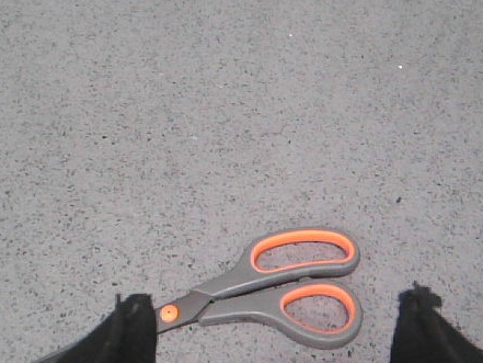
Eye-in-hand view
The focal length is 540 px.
(1) In the approach direction, what's the distance between the fingertips and the scissors (millimetres)? Reply in plain English.
Solution: Along the gripper's pointing direction, the scissors lies ahead of the fingertips by 178 millimetres.
(2) Can you confirm the jaws are lined up with the scissors to within 50 millimetres? Yes or no?
Solution: no
